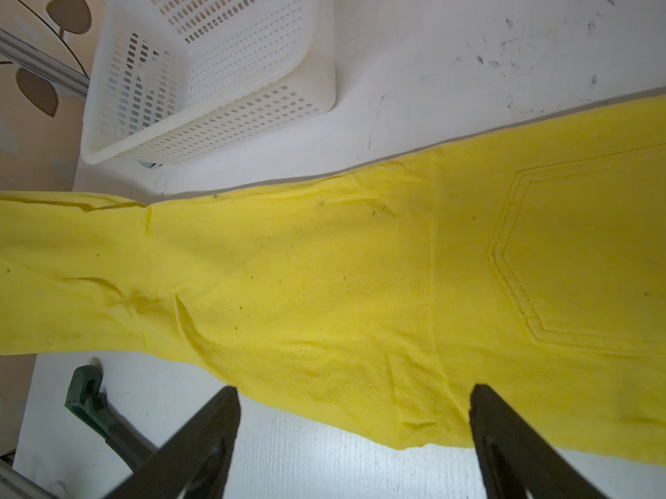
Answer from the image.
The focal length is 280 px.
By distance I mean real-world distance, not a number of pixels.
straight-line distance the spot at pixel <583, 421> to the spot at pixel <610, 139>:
18.1 cm
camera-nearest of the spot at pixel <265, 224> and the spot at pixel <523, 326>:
the spot at pixel <523, 326>
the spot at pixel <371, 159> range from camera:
28.0 cm
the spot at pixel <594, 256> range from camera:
18.0 cm
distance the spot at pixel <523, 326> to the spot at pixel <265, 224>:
25.4 cm
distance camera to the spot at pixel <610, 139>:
18.5 cm
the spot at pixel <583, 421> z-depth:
17.1 cm
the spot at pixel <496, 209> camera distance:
20.9 cm
